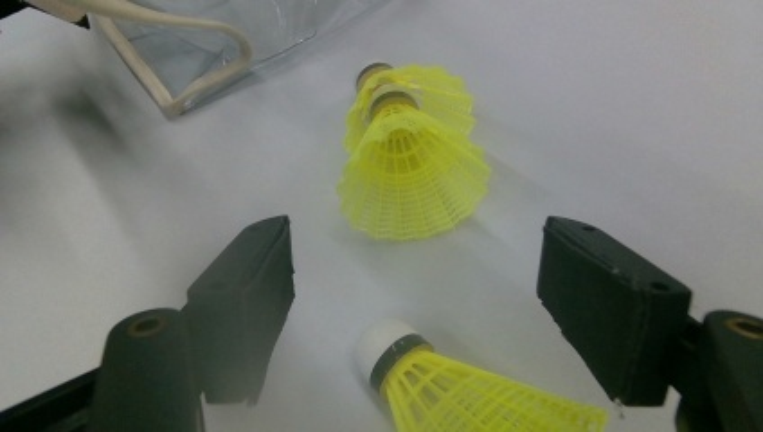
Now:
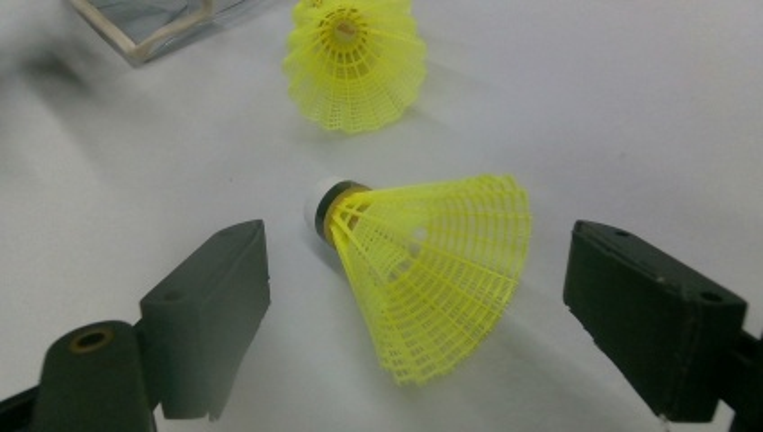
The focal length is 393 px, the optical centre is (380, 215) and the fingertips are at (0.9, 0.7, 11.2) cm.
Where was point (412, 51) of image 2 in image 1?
[477, 169]
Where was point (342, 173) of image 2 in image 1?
[395, 299]
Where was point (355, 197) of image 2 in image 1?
[423, 355]
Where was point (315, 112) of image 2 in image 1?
[364, 220]
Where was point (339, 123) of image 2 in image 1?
[388, 230]
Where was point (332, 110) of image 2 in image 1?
[381, 214]
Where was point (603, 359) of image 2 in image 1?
out of view
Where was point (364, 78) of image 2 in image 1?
[415, 173]
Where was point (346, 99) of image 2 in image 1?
[396, 198]
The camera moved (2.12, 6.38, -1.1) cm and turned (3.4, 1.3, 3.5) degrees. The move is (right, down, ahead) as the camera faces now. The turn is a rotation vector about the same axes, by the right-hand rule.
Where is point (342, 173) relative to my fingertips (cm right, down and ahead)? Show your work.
Same point in image 1: (395, 299)
Lens distortion: small
Corrected for the turn = (395, 299) rotated by (-3.4, -1.3, -3.5) degrees = (392, 323)
Shift in y = 323 - 173 = 150 px
Pixels from centre = 323 - 215 = 108 px
Depth = (focal length · move down - pixels from centre · move ahead) / shift = (393 · 6.38 - 108 · (-1.1)) / 150 = (2507.34 - (-118.8)) / 150 = 2626.14 / 150 = 17.5 cm
Right of the camera = (x - centre x) · depth / focal length = (342 - 380) · 17.5 / 393 = -1.7 cm
Down from the camera = (y - centre y) · depth / focal length = (173 - 215) · 17.5 / 393 = -1.9 cm
From the fingertips = (right, down, depth) - fingertips = (-1.7, -1.9, 17.5) - (0.9, 0.7, 11.2) = (-2.6, -2.6, 6.3) cm
Between the fingers? no
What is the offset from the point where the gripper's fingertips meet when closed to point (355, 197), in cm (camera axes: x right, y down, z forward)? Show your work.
Same point in image 1: (423, 355)
Lens distortion: small
Corrected for the turn = (423, 355) rotated by (-3.4, -1.3, -3.5) degrees = (424, 379)
Shift in y = 379 - 197 = 182 px
Pixels from centre = 379 - 215 = 164 px
Depth = (focal length · move down - pixels from centre · move ahead) / shift = (393 · 6.38 - 164 · (-1.1)) / 182 = (2507.34 - (-180.4)) / 182 = 2687.74 / 182 = 14.8 cm
Right of the camera = (x - centre x) · depth / focal length = (355 - 380) · 14.8 / 393 = -0.9 cm
Down from the camera = (y - centre y) · depth / focal length = (197 - 215) · 14.8 / 393 = -0.7 cm
From the fingertips = (right, down, depth) - fingertips = (-0.9, -0.7, 14.8) - (0.9, 0.7, 11.2) = (-1.8, -1.4, 3.6) cm
Between the fingers? no
